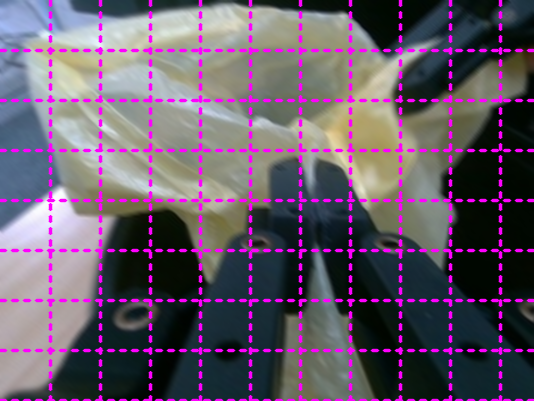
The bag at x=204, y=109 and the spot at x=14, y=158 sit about 155.9 cm from each other.
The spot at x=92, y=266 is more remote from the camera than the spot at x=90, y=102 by 29.8 cm.
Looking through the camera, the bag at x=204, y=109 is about 14.3 cm away.
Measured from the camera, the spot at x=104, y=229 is 46.8 cm away.
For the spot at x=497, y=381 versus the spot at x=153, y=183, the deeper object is the spot at x=153, y=183.
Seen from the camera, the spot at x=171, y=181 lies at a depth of 14.7 cm.
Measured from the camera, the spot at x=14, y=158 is 139.2 cm away.
